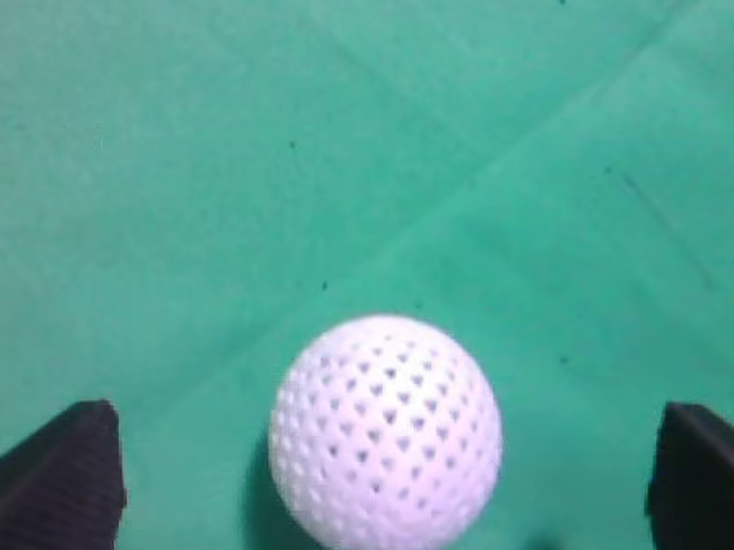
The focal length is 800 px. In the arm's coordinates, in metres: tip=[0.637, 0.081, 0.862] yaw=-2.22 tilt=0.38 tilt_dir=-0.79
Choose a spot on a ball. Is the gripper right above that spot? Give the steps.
Ball: pixel (384, 438)
Where the gripper would land: (393, 455)
Error right in the picture: about -0.001 m
Error up in the picture: about 0.003 m
Picture right, in the arm's axes = (cos(yaw), sin(yaw)) = (cos(-2.22), sin(-2.22)) = (-0.605, -0.797)
Picture up, in the arm's axes = (-sin(yaw), cos(yaw)) = (0.797, -0.605)
Move = error right * picture right + error up * picture up = -0.001 * (-0.605, -0.797) + 0.003 * (0.797, -0.605) = (0.003, -0.001) m
New position = tip + move = (0.637, 0.081) + (0.003, -0.001) = (0.640, 0.080) m
Distance to move = sqrt(0.003^2 + (-0.001)^2) = 0.003 m
Lined up (within 0.02 m)? 0.003 < 0.02, so yes
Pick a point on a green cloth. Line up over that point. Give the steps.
Green cloth: pixel (181, 129)
Where the gripper would land: (393, 455)
Error right in the picture: about -0.041 m
Error up in the picture: about 0.057 m
Picture right, in the arm's axes = (cos(yaw), sin(yaw)) = (cos(-2.22), sin(-2.22)) = (-0.605, -0.797)
Picture up, in the arm's axes = (-sin(yaw), cos(yaw)) = (0.797, -0.605)
Move = error right * picture right + error up * picture up = -0.041 * (-0.605, -0.797) + 0.057 * (0.797, -0.605) = (0.070, -0.002) m
New position = tip + move = (0.637, 0.081) + (0.070, -0.002) = (0.707, 0.079) m
Distance to move = sqrt(0.070^2 + (-0.002)^2) = 0.070 m
Already lined up (within 0.02 m)? 0.070 >= 0.02, so no
